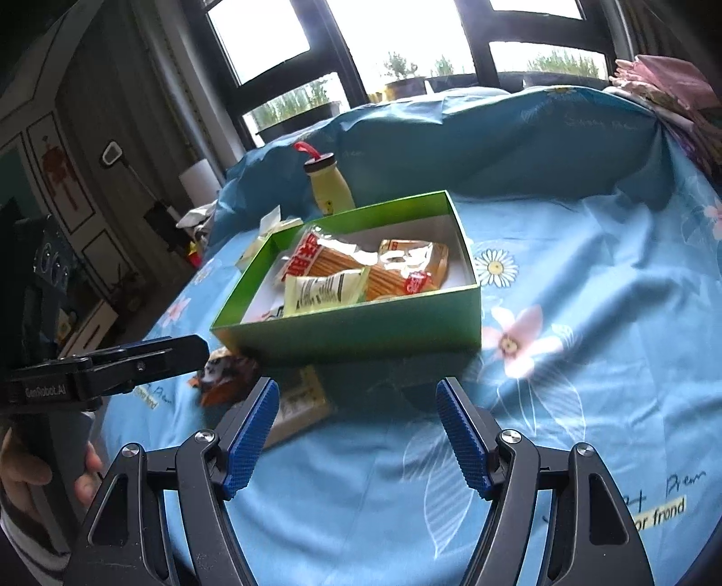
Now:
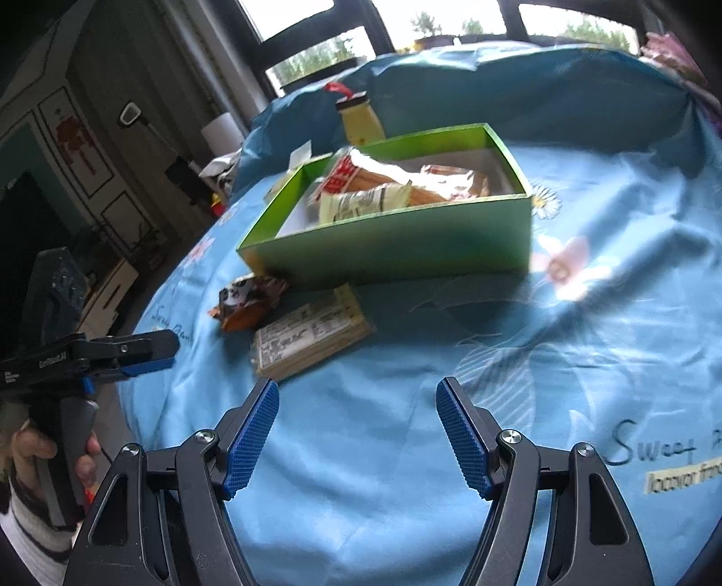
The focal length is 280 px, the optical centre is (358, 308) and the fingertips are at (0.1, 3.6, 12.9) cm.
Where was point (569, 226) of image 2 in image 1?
[524, 295]
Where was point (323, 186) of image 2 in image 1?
[288, 266]
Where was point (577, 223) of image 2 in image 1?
[533, 291]
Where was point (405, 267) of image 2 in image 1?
[364, 349]
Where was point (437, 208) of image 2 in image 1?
[391, 301]
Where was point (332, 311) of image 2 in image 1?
[298, 392]
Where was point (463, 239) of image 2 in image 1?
[416, 326]
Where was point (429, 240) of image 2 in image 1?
[384, 328]
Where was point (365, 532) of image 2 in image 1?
[334, 578]
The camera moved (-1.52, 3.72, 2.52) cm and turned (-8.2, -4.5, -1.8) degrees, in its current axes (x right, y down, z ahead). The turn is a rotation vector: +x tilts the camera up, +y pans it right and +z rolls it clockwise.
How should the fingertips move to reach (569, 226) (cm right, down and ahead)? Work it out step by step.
In image 1: (524, 295)
Lens distortion: too large to triangulate
Depth by eye ≈ 20.7 cm
Right of the camera ≈ 20.6 cm
Down from the camera ≈ -8.0 cm
From the fingertips = (right, down, depth) - fingertips = (20.6, -8.0, 20.7) - (0.1, 3.6, 12.9) = (20.5, -11.6, 7.8) cm
Is that point where the fingertips would close? no
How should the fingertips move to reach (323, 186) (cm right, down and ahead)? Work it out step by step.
In image 1: (288, 266)
Lens distortion: too large to triangulate
Depth by eye ≈ 27.5 cm
Right of the camera ≈ -3.7 cm
Down from the camera ≈ -12.9 cm
From the fingertips = (right, down, depth) - fingertips = (-3.7, -12.9, 27.5) - (0.1, 3.6, 12.9) = (-3.8, -16.5, 14.6) cm
Is that point where the fingertips would close? no
